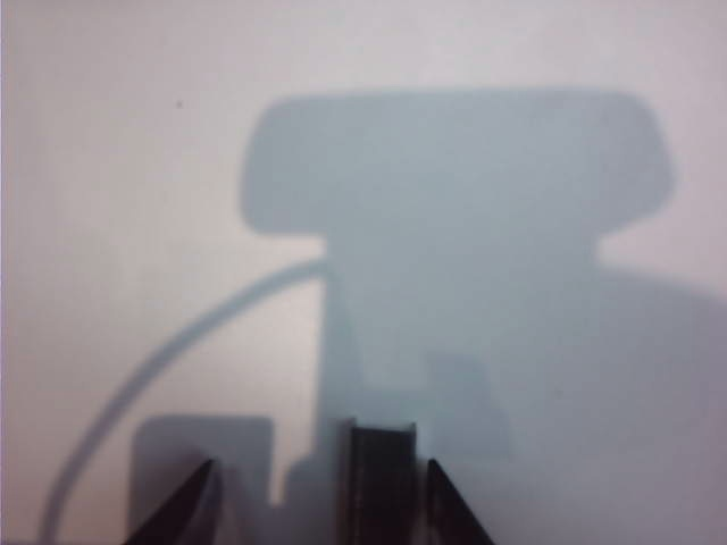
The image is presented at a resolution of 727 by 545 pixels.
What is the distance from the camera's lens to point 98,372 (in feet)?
0.361

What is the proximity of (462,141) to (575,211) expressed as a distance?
0.084 ft

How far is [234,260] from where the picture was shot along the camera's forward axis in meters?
0.107

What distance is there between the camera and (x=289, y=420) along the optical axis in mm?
107

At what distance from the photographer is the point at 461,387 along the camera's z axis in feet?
0.341

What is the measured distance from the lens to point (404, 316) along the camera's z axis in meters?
0.104

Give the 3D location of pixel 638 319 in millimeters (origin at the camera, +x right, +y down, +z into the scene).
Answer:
(52, 9, 101)

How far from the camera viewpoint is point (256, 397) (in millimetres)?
108

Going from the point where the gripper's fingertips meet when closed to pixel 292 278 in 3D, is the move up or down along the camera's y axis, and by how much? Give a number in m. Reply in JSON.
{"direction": "up", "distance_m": 0.036}

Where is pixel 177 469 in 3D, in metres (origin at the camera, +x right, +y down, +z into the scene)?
(-0.041, 0.042, 0.110)

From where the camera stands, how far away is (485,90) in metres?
0.101

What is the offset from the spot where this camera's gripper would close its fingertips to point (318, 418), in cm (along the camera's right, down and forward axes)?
(-0.2, -0.7, 1.1)

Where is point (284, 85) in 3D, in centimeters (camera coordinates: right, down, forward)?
(-1.7, -3.7, 10.4)

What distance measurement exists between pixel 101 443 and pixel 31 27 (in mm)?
89

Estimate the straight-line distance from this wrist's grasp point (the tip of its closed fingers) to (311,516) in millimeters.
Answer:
18

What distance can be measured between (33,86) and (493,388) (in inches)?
4.48

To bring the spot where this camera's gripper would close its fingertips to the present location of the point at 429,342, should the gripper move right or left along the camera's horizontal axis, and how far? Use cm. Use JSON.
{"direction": "right", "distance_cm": 2.1}

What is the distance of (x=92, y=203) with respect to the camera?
0.108 metres

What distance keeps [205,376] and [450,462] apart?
54 mm

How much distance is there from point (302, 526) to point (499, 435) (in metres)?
0.045

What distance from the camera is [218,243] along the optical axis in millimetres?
107
